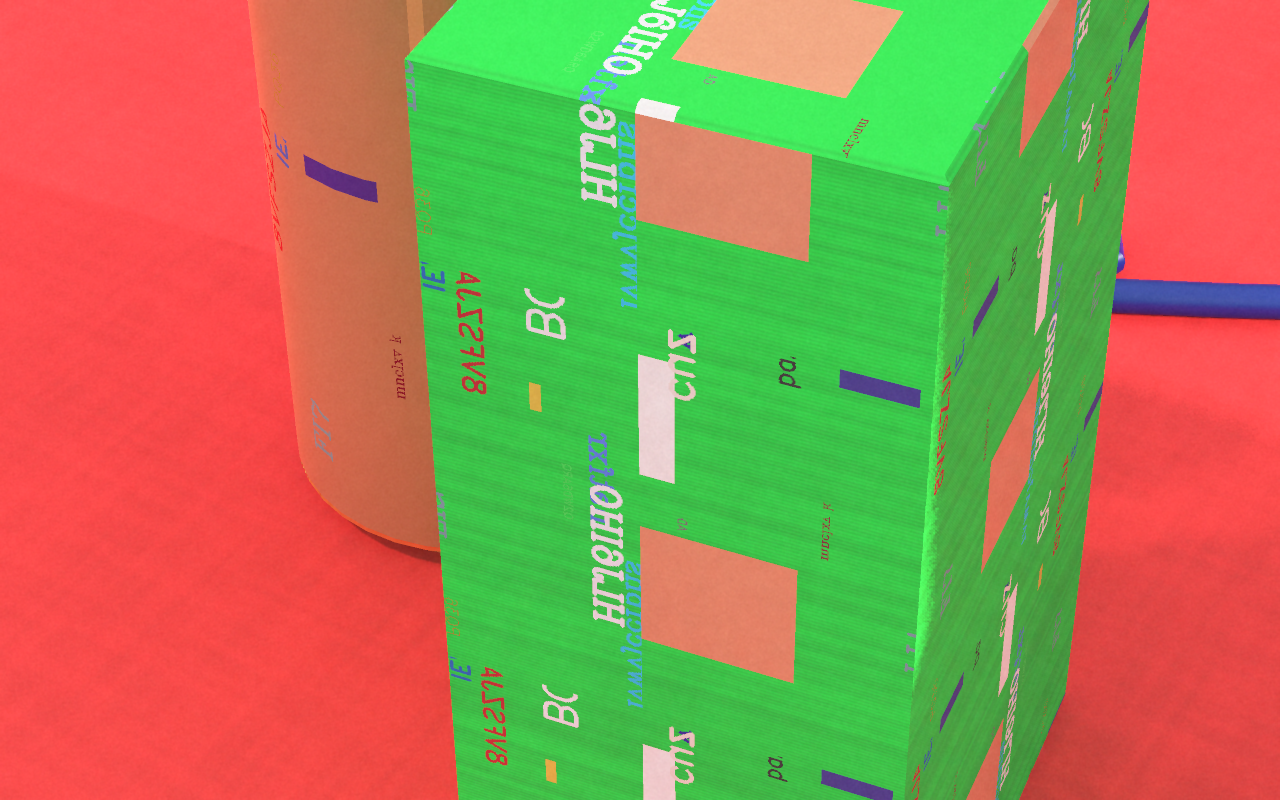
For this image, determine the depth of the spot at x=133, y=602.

18.9in.

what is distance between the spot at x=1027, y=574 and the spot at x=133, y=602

6.3in.

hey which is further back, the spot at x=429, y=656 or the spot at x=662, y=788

The spot at x=429, y=656.

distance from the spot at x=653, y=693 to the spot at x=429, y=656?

4.4in.

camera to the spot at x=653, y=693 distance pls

14.3in.

